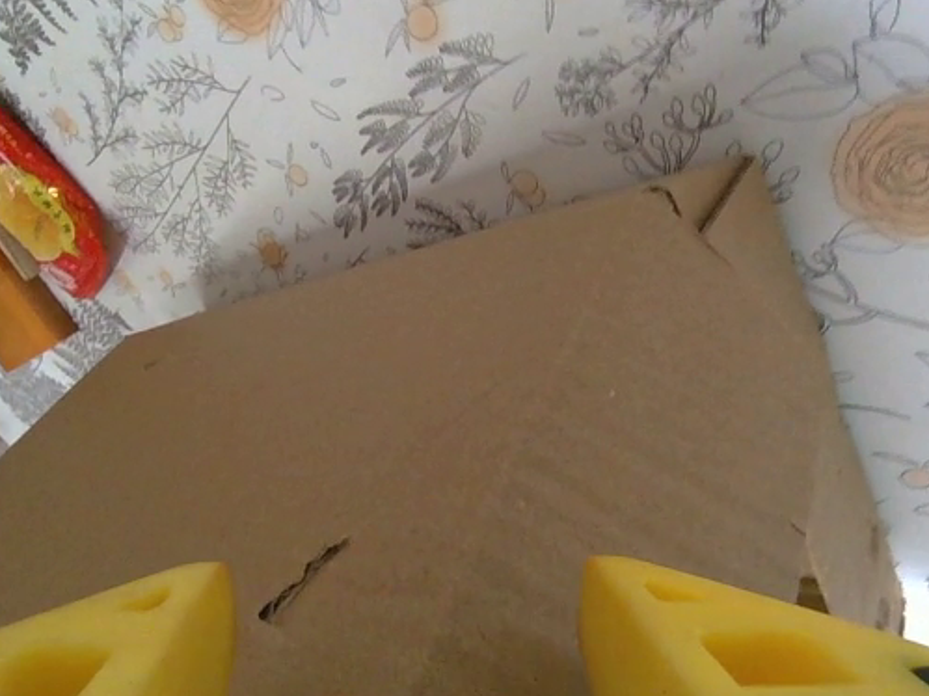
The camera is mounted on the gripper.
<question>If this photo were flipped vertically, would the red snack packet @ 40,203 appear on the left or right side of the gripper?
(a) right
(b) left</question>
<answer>(b)</answer>
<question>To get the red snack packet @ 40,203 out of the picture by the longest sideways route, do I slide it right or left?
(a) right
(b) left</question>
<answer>(a)</answer>
